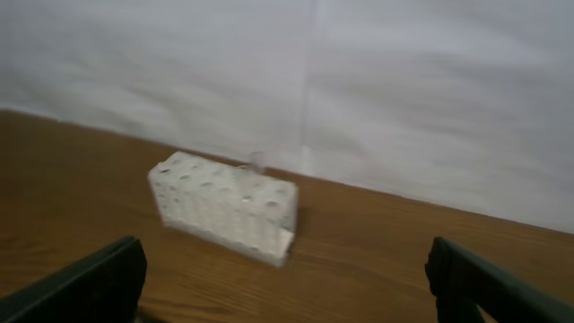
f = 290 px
the rack at pixel (224, 211) sideways correction	7.6 cm left
forward gripper travel left to the rack at pixel (224, 211)	20.6 cm
